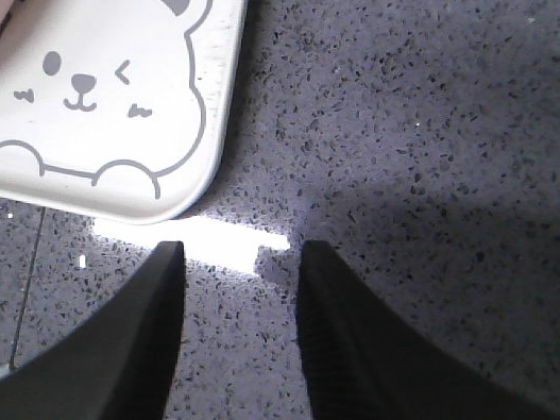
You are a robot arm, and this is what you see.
With respect to the fingers, the tray located at (89, 111) is located on the left.
The forward distance from the fingertips along the approach axis to the tray located at (89, 111) is 12 cm.
